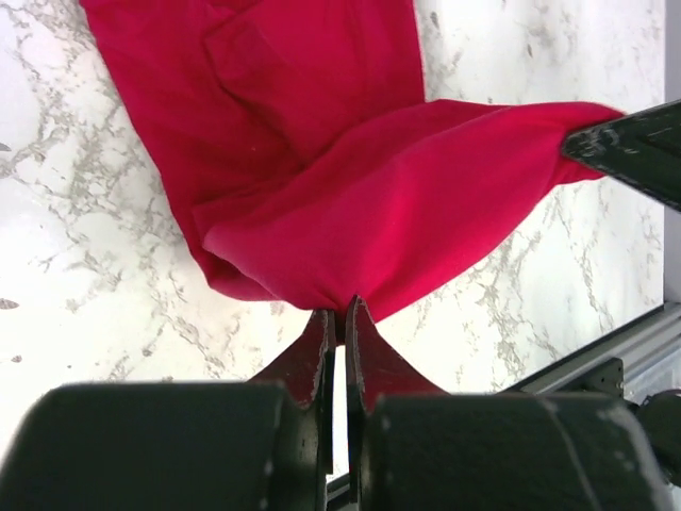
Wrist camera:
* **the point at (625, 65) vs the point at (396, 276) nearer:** the point at (396, 276)
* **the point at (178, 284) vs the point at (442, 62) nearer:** the point at (178, 284)
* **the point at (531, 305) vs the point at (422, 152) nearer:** the point at (422, 152)
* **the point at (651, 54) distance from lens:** 54.1 centimeters
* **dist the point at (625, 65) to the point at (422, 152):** 47.9 centimeters
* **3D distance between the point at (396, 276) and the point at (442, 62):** 27.0 centimeters
